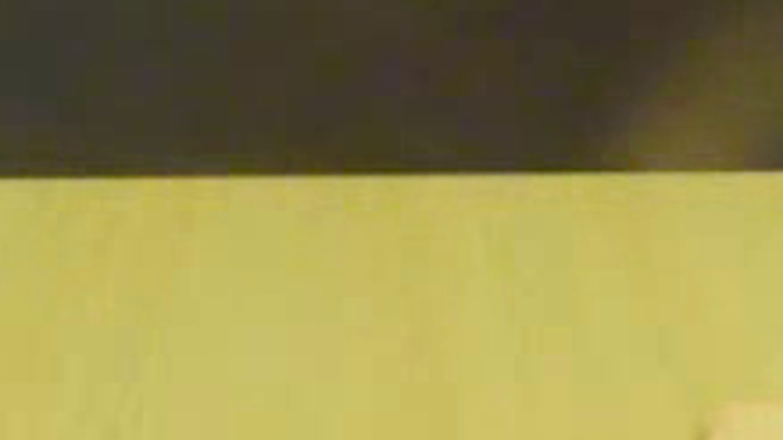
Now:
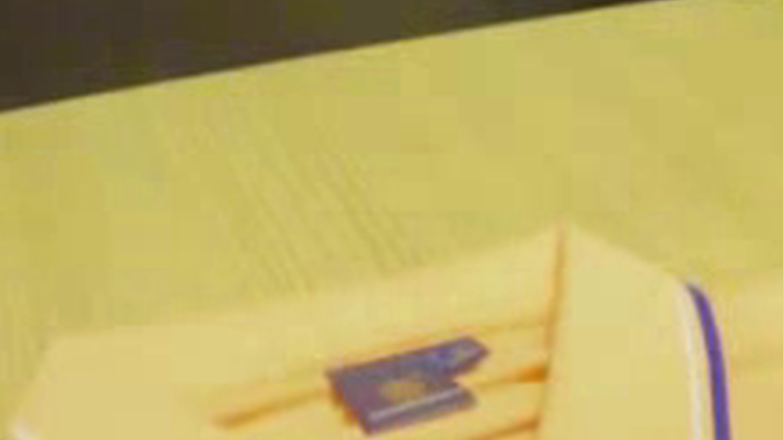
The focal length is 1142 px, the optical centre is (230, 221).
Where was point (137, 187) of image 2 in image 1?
[754, 266]
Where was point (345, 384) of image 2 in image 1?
out of view
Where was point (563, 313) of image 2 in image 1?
out of view
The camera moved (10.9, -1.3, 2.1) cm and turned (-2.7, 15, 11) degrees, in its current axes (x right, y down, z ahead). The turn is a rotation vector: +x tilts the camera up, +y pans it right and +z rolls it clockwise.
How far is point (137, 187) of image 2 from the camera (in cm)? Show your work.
Match in image 1: (754, 266)
Lens distortion: too large to triangulate
Depth by eye ~ 37.6 cm
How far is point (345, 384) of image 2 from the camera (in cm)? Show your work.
Match in image 1: out of view, so can't triangulate
Depth by eye ~ 26.9 cm
